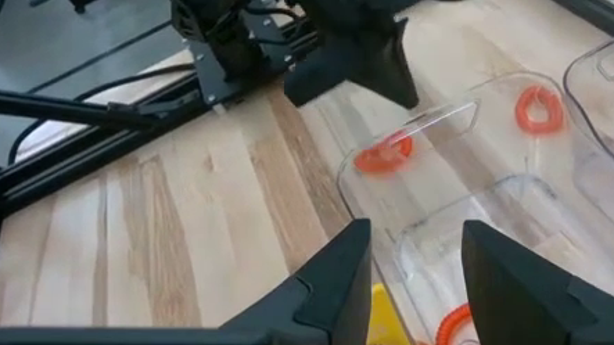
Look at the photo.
Is the 2 cm finger gap wide enough to fit the orange spring keychain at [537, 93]? (Y/N)
N
which way would the orange spring keychain have to go, left or right, to be in the middle of the frame horizontally?
left
